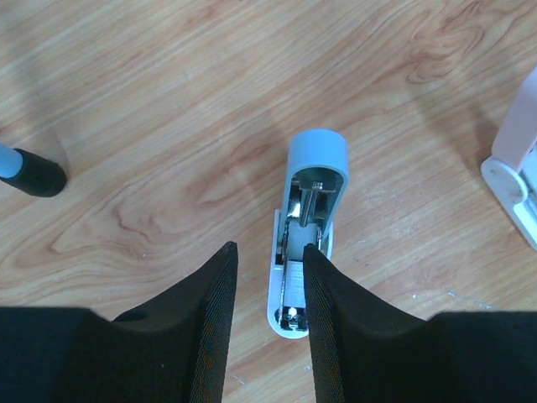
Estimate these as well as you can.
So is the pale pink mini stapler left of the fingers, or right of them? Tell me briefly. Right!
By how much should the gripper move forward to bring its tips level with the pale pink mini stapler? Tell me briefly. Roughly 4.2cm.
